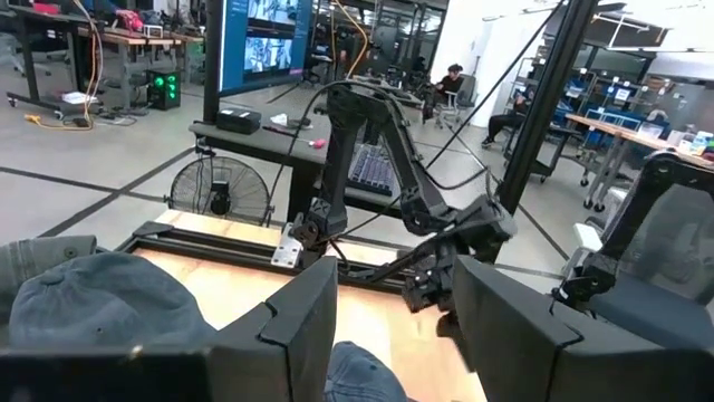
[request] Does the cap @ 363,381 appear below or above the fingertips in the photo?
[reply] Below.
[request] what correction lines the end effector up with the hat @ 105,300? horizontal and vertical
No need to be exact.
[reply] Left by 0.22 m, down by 0.12 m.
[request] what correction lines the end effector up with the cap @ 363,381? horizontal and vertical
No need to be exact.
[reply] Left by 0.01 m, down by 0.33 m.
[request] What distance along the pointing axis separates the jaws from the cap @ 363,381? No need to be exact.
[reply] 0.27 m.
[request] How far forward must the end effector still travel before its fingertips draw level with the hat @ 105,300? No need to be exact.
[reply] 0.15 m.
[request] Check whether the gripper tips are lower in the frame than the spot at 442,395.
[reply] No.
